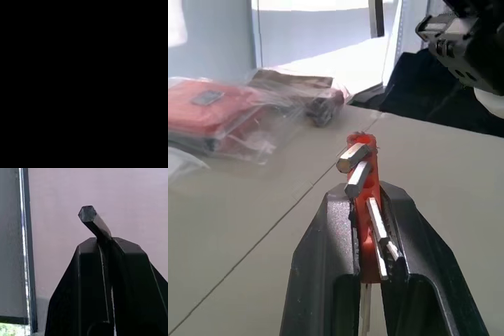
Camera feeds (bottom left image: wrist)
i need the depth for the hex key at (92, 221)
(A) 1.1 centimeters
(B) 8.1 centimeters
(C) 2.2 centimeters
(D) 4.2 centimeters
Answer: (B) 8.1 centimeters
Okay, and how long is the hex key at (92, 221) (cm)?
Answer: 1.4 centimeters.
